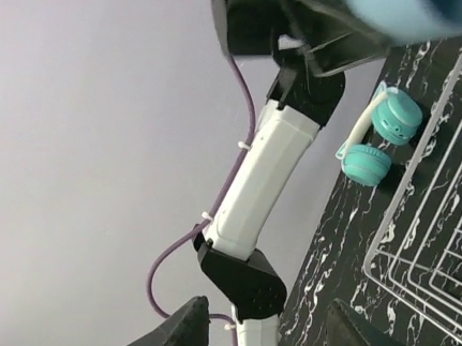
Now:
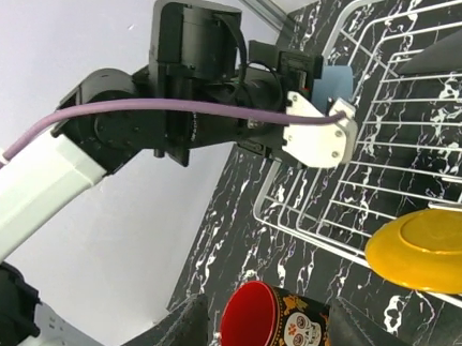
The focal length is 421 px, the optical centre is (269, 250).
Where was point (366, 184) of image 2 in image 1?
out of view
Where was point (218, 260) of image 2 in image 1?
[326, 289]
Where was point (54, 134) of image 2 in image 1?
moved
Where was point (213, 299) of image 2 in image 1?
[322, 328]
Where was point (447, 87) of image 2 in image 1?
out of view
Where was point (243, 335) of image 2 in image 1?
out of view
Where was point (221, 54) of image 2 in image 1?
moved
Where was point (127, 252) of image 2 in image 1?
hidden
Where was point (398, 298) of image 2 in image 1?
out of view
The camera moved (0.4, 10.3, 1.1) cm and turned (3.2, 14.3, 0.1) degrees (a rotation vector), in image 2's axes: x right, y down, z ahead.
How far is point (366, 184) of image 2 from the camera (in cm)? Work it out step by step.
In image 1: out of view, so can't triangulate
Depth ≈ 57.3 cm
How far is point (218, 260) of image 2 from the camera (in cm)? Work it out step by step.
In image 1: (326, 289)
Lens distortion: small
Without the rotation = (326, 289) rotated by (-3.2, -14.3, -0.1) degrees = (220, 313)
Parallax in y = 313 − 260 = 53 px
Pixels from centre = 313 − 250 = 63 px
Depth = (focal length × move down − pixels from centre × move ahead) ÷ parallax = (421 × 10.3 − 63 × 1.1) ÷ 53 = (4336.3 − 69.3) ÷ 53 = 4267 ÷ 53 = 80.5 cm
